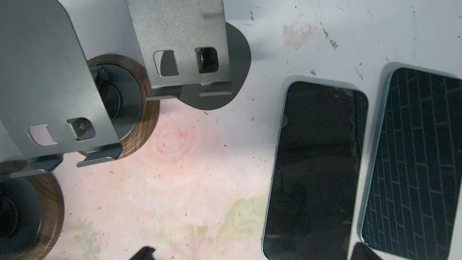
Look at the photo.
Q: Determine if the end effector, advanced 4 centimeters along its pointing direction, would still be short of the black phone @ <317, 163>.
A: Yes
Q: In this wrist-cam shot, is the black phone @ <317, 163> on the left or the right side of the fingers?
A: right
